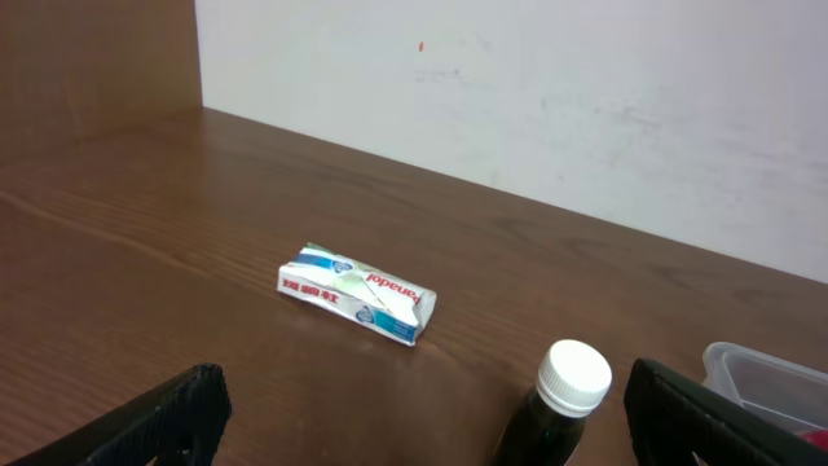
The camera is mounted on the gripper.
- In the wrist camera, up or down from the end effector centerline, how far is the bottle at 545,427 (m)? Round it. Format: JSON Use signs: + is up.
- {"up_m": -0.09}
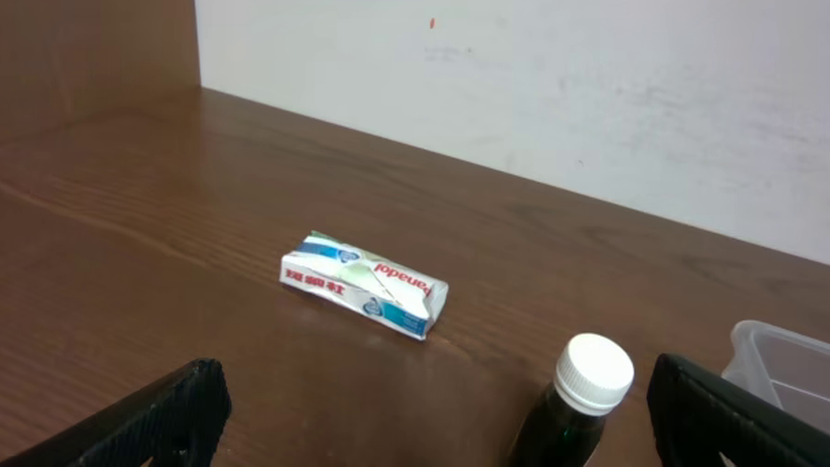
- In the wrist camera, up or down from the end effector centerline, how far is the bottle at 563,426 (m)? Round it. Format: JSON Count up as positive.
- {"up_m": -0.09}
